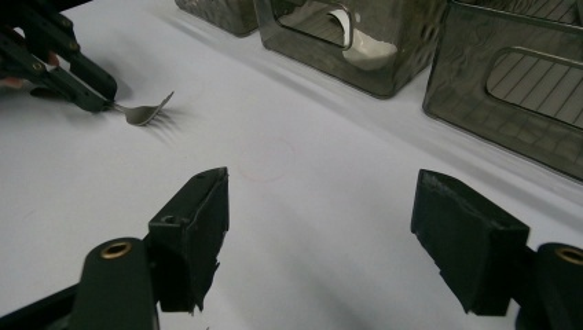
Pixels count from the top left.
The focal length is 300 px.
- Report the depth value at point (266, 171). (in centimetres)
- I'd say 19.4 centimetres.
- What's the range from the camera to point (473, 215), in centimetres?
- It's roughly 7.3 centimetres from the lens.
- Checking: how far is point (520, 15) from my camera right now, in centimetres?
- Estimated at 13.7 centimetres.
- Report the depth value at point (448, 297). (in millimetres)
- Point (448, 297) sits about 133 millimetres away.
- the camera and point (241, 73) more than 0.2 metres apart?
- Yes.
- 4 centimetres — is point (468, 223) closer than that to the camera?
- No.
